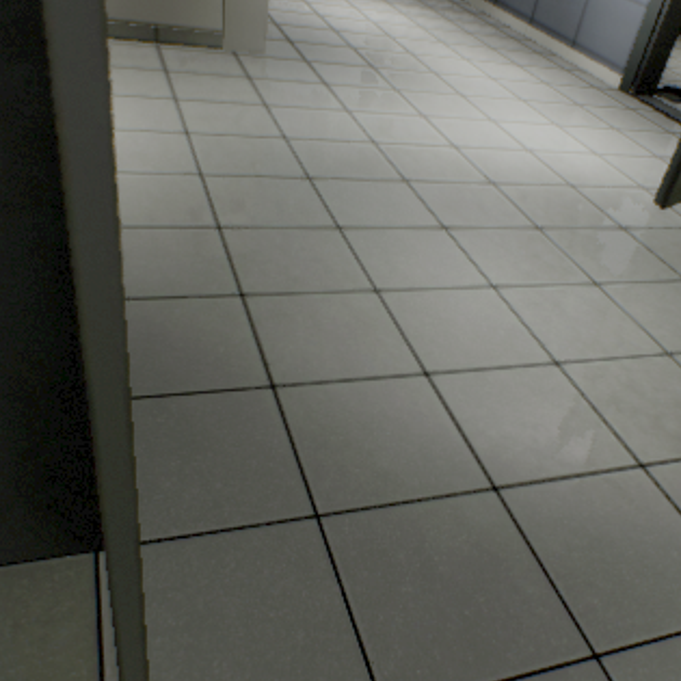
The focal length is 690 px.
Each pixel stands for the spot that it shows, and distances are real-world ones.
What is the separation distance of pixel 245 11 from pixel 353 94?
97 centimetres

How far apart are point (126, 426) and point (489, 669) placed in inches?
37.9

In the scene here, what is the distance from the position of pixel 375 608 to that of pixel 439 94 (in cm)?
416

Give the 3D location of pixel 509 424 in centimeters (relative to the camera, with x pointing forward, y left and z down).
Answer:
(206, -52, 26)

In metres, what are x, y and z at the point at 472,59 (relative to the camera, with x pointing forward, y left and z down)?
(5.92, -1.13, -2.36)

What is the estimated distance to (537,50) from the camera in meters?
6.65

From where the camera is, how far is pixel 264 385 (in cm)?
206

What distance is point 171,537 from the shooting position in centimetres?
158

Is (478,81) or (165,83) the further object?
(478,81)

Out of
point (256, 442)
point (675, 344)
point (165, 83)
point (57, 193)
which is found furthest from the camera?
point (165, 83)

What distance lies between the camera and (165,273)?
8.16 feet

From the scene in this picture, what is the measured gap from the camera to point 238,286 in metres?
2.49

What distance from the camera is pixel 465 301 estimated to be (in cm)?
262

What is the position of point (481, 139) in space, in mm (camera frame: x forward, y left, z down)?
(4230, -866, -1212)

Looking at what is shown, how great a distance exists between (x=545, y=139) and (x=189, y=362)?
3225mm

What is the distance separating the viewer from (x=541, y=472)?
191 cm

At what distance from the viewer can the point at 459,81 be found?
5273mm

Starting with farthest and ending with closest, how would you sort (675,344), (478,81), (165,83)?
(478,81)
(165,83)
(675,344)

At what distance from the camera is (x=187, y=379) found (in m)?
2.04

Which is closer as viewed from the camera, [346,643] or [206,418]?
[346,643]

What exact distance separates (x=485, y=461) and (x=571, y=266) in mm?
1407

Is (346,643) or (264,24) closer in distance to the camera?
(346,643)

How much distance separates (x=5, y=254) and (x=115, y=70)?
11.6 feet
